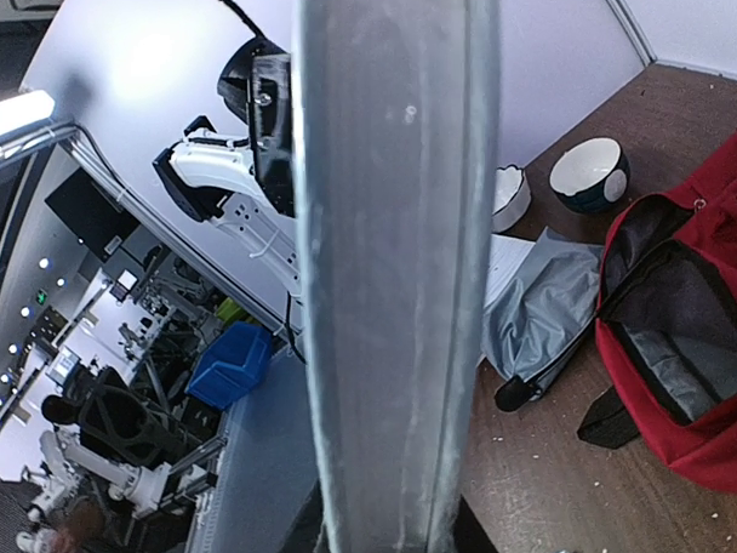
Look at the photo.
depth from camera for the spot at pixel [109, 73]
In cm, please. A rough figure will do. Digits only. 64
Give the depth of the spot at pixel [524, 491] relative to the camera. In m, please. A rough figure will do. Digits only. 0.33
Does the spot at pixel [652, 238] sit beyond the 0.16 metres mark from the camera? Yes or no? yes
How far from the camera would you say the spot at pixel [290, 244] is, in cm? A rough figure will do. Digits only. 59
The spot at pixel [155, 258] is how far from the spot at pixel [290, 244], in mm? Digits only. 552
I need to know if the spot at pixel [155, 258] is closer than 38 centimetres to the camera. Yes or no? no
